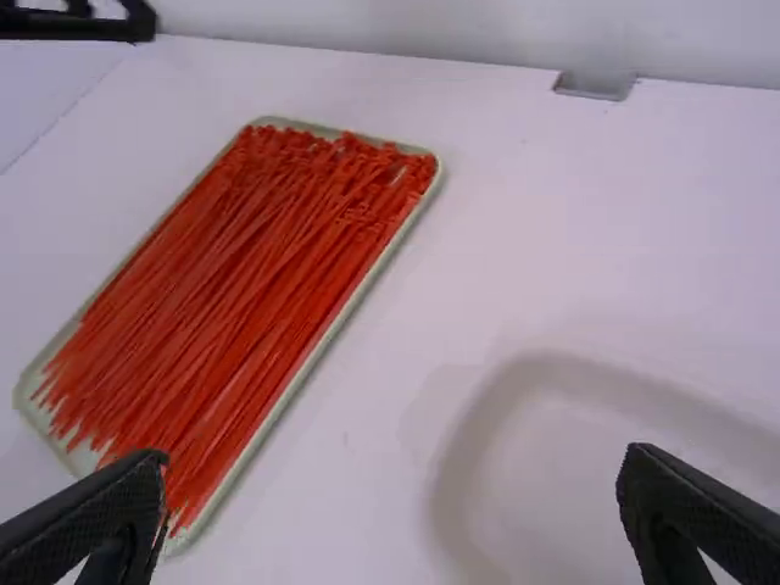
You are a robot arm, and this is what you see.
(1) How much further along its pointing direction must the tool tip go to reach the level of the tray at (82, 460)? (in millimeters)
Solution: 209 millimeters.
(2) can u tell if the tray is left or right of gripper
Solution: The answer is left.
